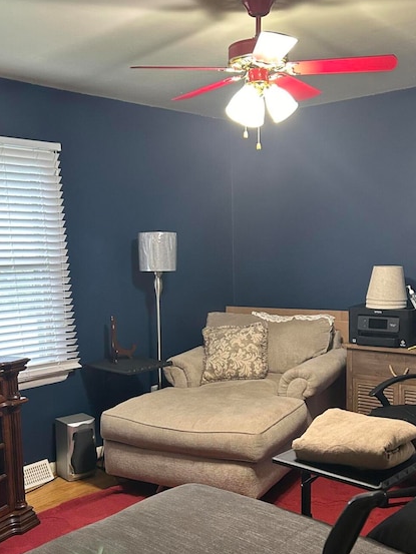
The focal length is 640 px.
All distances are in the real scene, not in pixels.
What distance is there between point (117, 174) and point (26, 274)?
3.35 ft

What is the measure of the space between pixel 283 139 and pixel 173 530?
12.1ft

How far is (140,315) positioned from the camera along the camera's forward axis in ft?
15.1

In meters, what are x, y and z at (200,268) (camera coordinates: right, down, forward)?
(-0.06, -0.06, 5.11)

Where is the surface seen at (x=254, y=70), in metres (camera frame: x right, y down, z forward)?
(0.18, -0.82, 2.65)

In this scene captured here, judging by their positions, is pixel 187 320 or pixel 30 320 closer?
pixel 30 320

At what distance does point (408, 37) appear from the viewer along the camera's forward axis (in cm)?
326

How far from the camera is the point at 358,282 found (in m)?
4.79

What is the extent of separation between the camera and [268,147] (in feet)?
17.0

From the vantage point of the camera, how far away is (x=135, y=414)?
3487mm

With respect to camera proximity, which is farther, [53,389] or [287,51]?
[53,389]

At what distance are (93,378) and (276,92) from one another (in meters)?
2.32

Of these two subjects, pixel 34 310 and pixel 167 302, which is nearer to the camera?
pixel 34 310

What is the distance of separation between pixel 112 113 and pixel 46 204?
2.84 feet

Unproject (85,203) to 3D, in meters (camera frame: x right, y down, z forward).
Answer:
(-0.80, -0.48, 4.19)

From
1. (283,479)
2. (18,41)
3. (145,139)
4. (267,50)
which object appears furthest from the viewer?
(145,139)

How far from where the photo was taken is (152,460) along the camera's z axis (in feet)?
11.1

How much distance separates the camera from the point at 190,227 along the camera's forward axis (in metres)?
4.99

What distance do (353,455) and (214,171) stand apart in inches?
142

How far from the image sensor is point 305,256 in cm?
504

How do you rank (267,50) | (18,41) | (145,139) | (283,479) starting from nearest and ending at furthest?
(267,50) → (18,41) → (283,479) → (145,139)

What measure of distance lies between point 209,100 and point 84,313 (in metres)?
1.68

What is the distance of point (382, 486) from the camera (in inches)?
71.7
